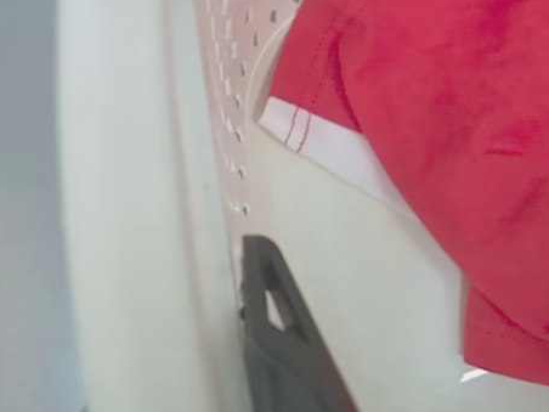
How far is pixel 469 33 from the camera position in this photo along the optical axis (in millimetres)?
184

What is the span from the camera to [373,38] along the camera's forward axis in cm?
18.2

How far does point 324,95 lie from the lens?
0.19 metres

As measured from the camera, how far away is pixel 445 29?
0.18m

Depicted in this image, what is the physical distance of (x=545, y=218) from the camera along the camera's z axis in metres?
0.18

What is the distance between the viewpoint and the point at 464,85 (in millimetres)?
183

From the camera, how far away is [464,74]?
0.601 feet

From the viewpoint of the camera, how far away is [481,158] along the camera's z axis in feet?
0.59

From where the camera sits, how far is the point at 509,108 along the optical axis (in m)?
0.18
